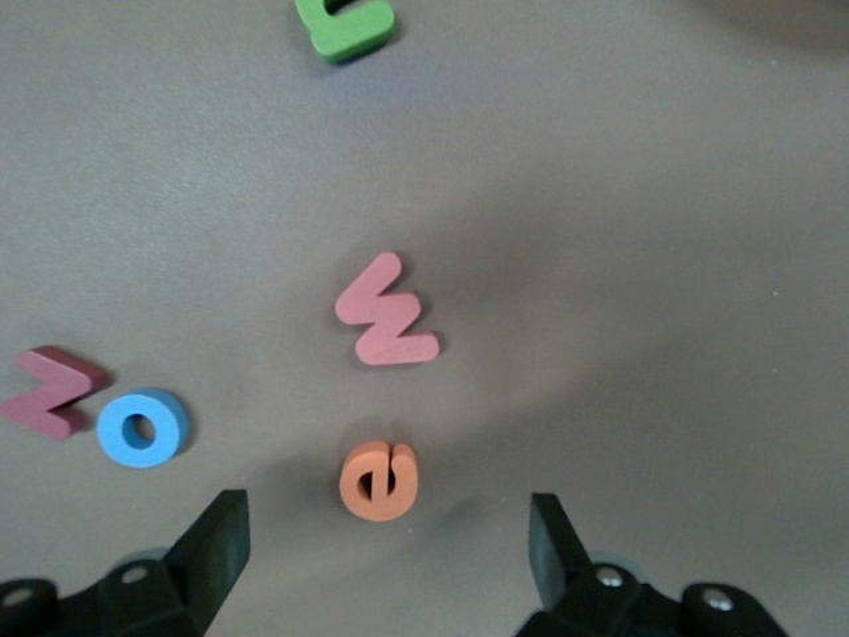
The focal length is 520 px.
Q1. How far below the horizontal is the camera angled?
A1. 79°

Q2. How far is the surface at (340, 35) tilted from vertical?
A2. 89°

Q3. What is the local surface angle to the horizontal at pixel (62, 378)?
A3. 2°

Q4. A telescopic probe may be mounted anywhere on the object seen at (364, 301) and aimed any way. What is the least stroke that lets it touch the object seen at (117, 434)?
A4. 5.8 centimeters

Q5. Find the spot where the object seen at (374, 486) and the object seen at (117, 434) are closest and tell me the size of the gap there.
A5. 5.0 centimeters

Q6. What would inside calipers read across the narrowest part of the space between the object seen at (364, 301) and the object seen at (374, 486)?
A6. 2.7 centimeters

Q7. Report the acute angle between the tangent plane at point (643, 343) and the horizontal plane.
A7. 0°

